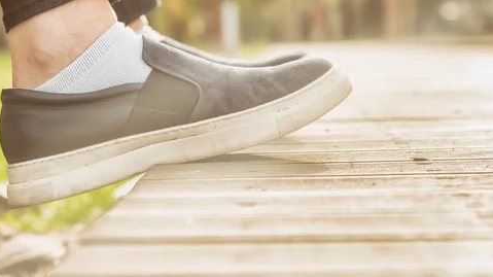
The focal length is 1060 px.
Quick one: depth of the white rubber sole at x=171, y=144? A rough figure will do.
The z-distance from the camera to the white rubber sole at x=171, y=144 is 34 inches.

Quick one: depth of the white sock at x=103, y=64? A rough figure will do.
The z-distance from the camera to the white sock at x=103, y=64 is 33 inches.

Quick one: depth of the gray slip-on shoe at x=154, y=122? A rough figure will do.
The z-distance from the camera to the gray slip-on shoe at x=154, y=122 is 34 inches.

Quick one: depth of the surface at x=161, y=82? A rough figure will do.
The z-distance from the camera to the surface at x=161, y=82 is 34 inches.

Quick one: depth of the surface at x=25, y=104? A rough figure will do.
The z-distance from the camera to the surface at x=25, y=104 is 33 inches.

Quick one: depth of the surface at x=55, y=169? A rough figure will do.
The z-distance from the camera to the surface at x=55, y=169 is 33 inches.

